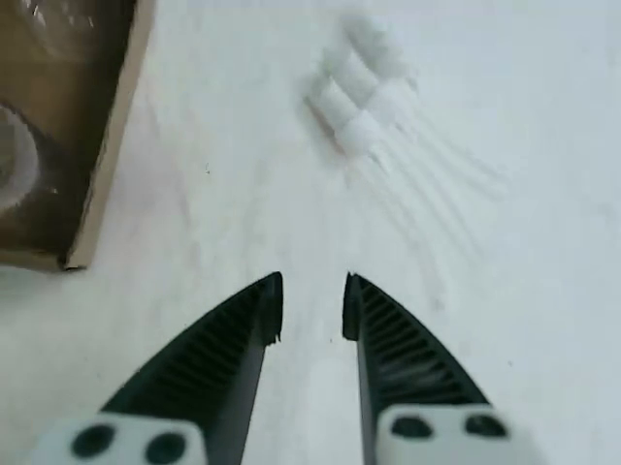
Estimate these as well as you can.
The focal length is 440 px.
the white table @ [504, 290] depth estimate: 27.7 centimetres
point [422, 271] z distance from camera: 26.5 centimetres
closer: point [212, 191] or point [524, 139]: Point [212, 191]
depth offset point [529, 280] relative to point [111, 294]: 6.7 centimetres
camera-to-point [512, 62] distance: 30.0 centimetres
